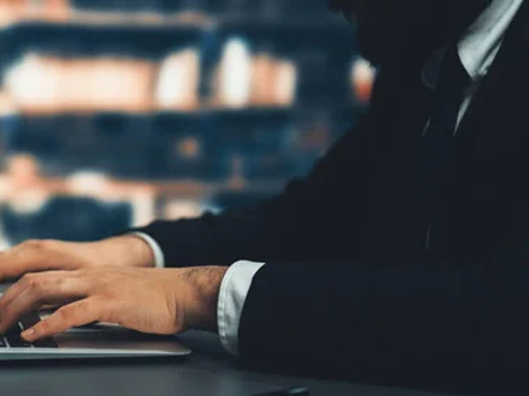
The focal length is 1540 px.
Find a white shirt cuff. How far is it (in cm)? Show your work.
Pixel: (234, 303)
Edge pixels: (224, 348), (243, 261)
Span in pixels = √((243 - 224)² + (348 - 261)²) = 89 px
Actual span ≈ 6.5 cm
Depth = focal length × actual span / span in pixels = 1540 × 6.5 / 89 = 112.5 cm
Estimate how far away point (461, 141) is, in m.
1.248
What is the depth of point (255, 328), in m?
1.111
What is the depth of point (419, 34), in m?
1.348
